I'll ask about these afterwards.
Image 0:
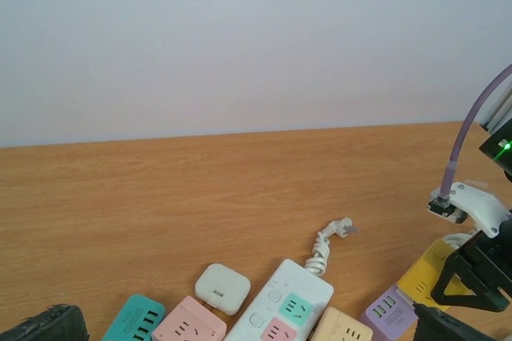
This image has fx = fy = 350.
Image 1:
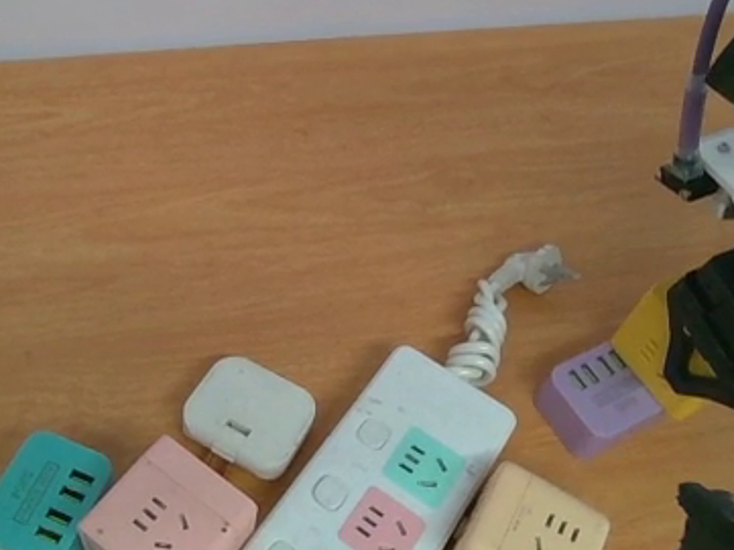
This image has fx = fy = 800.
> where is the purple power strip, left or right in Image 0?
right
